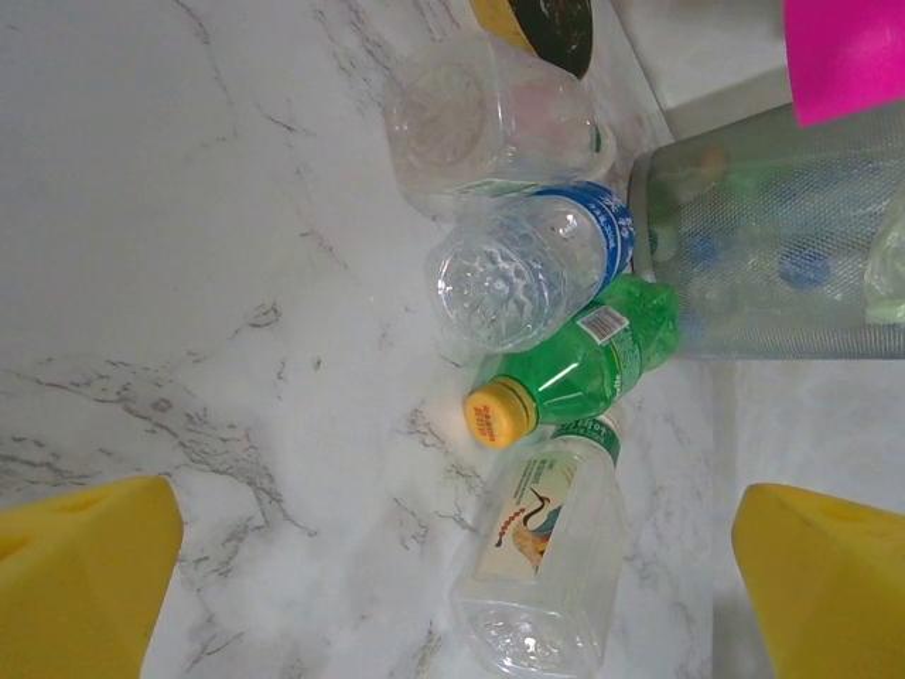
Q: My fingers vs the green bottle at pixel x=580, y=365: how far apart, left to right?
A: That's 61 mm right.
Q: From the wrist camera, does the blue-labelled bottle at pixel x=530, y=270 show up left or right of the gripper?
A: For the blue-labelled bottle at pixel x=530, y=270, it's right.
Q: How far forward until the jaws are level with the green bottle at pixel x=580, y=365?
A: The green bottle at pixel x=580, y=365 is 166 mm ahead.
Q: How far ahead of the fingertips is the blue-labelled bottle at pixel x=530, y=270, measured along the gripper's pointing direction?
A: 145 mm ahead.
